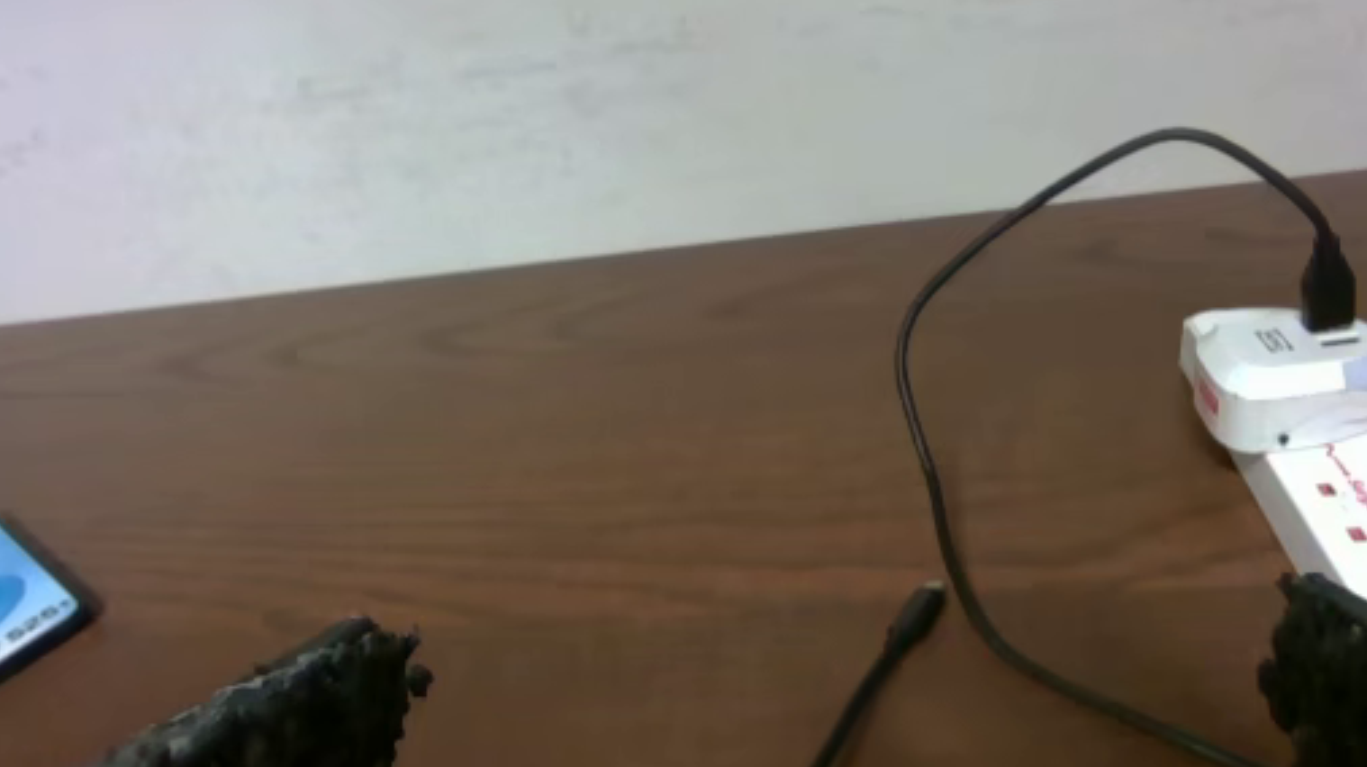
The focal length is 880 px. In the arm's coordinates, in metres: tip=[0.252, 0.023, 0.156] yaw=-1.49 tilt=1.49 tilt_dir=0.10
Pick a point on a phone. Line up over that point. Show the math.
Phone: pixel (25, 606)
Going straight down, the gripper lands: below the picture
Error right in the picture ≈ -0.368 m
Error up in the picture ≈ 0.208 m
Picture right, in the arm's axes = (cos(yaw), sin(yaw)) = (cos(-1.49), sin(-1.49)) = (0.081, -0.997)
Picture up, in the arm's axes = (-sin(yaw), cos(yaw)) = (0.997, 0.081)
Move = error right · picture right + error up · picture up = -0.368 · (0.081, -0.997) + 0.208 · (0.997, 0.081) = (0.178, 0.384) m
Goal = tip + move = (0.252, 0.023) + (0.178, 0.384) = (0.430, 0.407) m
Length of the move = √(0.178² + 0.384²) = 0.423 m
Lined up to begin with (within 0.02 m)? 0.423 ≥ 0.02, so no
